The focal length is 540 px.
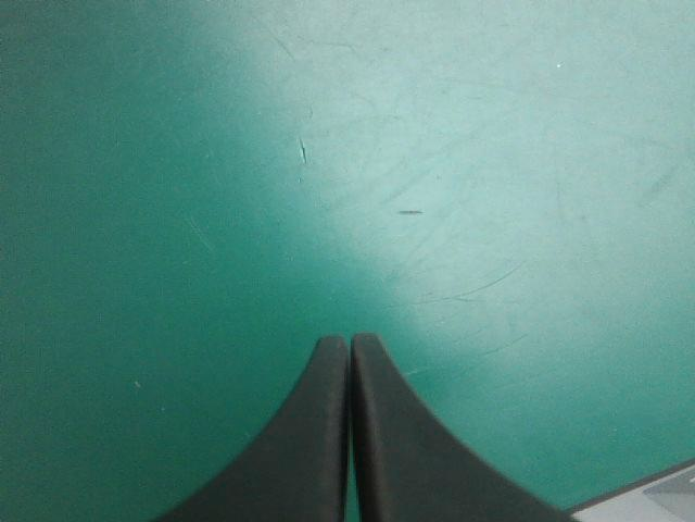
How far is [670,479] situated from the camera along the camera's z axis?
0.206 metres

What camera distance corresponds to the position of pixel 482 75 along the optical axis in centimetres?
21.6

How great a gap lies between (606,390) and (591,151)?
0.093 meters

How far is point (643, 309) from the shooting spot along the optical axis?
0.690 feet

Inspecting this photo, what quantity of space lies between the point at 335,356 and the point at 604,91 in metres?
0.173

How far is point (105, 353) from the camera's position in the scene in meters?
0.208

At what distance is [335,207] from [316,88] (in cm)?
4.8

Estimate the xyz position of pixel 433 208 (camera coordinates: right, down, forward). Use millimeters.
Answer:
(36, -10, 212)

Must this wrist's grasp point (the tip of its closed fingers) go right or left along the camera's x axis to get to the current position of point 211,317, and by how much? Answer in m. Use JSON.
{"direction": "left", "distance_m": 0.053}

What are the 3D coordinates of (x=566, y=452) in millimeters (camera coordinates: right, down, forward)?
(85, 83, 206)

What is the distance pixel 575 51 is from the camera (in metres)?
0.217

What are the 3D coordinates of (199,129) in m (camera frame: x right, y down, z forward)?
(-0.057, -0.041, 0.214)

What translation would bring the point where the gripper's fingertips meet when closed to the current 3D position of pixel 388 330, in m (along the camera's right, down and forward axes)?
(0.016, 0.006, 0.089)

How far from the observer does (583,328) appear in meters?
0.210

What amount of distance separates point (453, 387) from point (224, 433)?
0.089m

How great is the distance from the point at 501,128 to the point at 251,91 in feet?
0.330

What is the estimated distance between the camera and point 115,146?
213 millimetres

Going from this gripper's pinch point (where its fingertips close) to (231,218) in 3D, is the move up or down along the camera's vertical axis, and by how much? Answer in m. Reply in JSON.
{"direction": "up", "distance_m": 0.038}

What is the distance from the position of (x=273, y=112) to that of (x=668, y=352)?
18.0cm

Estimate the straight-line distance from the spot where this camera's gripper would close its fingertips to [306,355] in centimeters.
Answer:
9.1

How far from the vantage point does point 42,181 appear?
0.212 m

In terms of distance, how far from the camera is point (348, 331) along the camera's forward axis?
20.9 centimetres
